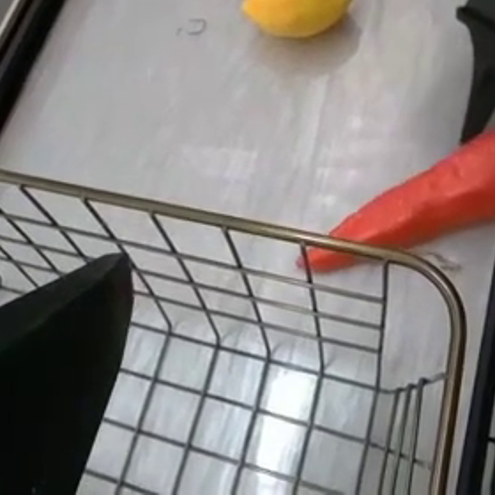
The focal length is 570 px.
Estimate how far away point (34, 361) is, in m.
0.071
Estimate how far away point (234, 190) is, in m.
0.345
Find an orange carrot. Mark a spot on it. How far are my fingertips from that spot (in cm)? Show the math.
Where the fingertips would meet: pixel (331, 282), depth ≈ 11.0 cm
Orange carrot: pixel (455, 197), depth ≈ 28.8 cm
Ahead = object depth - fingertip depth = 28.8 - 11.0 = 17.8 cm
Right of the fingertips ≈ 7.9 cm
Down from the fingertips ≈ -1.2 cm
Distance = √(ahead² + right² + down²) = √(17.8² + 7.9² + (-1.2)²) = 19.5 cm
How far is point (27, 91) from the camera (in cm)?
40.3
